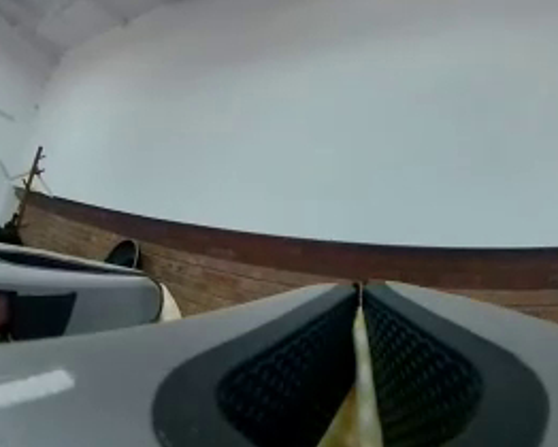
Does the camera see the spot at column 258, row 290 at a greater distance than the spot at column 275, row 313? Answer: Yes
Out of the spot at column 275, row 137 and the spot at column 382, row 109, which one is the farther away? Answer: spot at column 275, row 137
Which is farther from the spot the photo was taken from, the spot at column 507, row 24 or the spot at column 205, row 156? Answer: spot at column 205, row 156
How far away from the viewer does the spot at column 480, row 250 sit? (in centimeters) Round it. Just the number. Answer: 98
